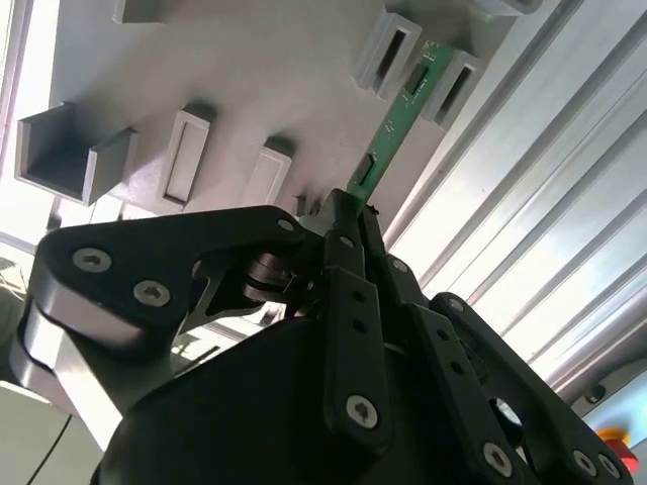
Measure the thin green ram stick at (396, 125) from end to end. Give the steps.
True size ≈ 6.5 cm
Opposite edges: (358, 197), (441, 45)
Size in pixels = √((441 − 358)² + (197 − 45)²) = 173 px
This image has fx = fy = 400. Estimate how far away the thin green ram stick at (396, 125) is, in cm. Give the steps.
Depth = focal length × true size / size in pixels = 400 × 6.5 / 173 = 15.0 cm
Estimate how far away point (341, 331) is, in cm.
8.0
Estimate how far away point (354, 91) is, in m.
0.214
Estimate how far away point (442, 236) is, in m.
0.263
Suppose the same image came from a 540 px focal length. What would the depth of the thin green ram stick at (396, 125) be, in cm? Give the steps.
Depth = focal length × true size / size in pixels = 540 × 6.5 / 173 = 20.3 cm
